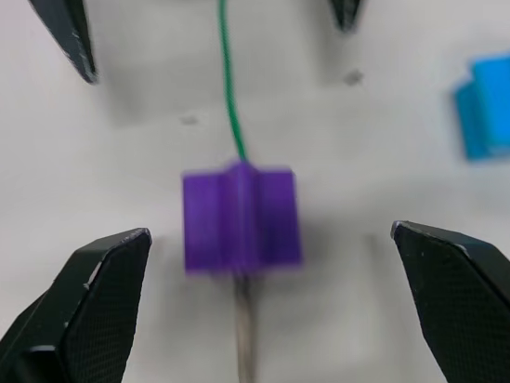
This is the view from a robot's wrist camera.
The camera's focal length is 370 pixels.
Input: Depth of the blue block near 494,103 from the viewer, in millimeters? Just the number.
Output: 105
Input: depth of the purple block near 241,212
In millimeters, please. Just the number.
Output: 93
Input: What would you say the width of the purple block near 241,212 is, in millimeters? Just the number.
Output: 31
